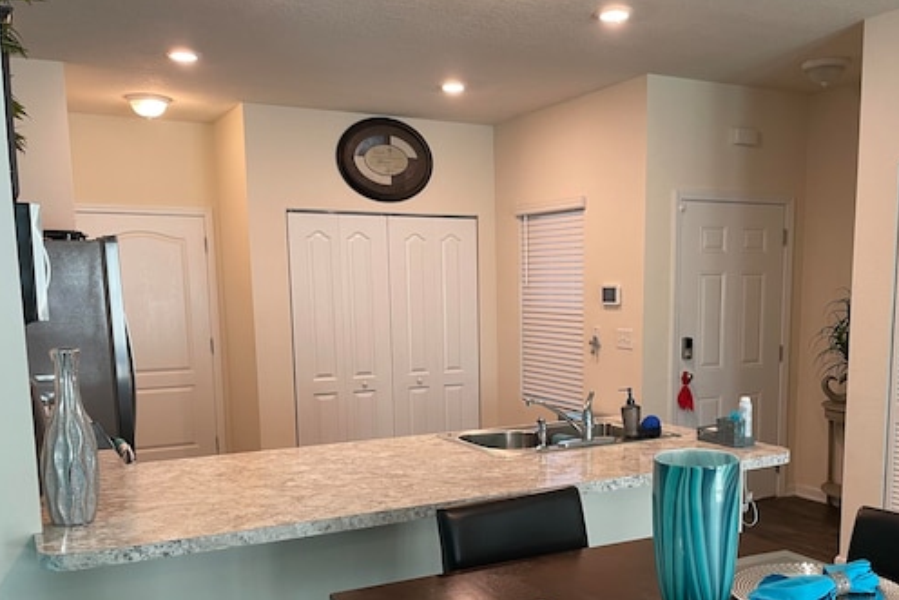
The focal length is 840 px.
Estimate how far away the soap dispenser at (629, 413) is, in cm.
326.0
